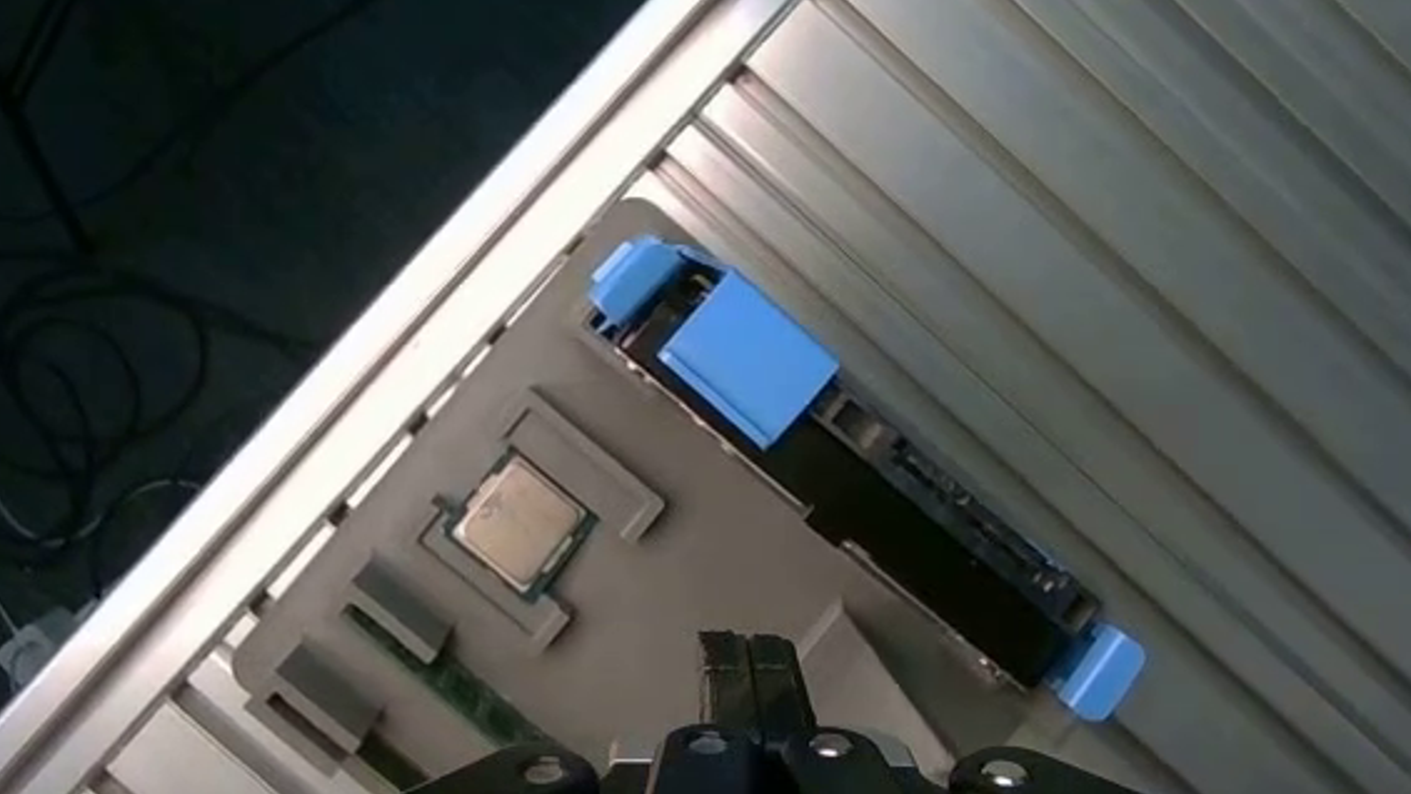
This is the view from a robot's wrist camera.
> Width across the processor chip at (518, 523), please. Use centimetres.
3.5
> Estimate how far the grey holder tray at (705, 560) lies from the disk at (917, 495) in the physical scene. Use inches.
6.2
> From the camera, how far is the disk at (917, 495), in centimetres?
18.0
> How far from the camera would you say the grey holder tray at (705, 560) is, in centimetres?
32.4
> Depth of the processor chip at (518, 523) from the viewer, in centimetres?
31.4
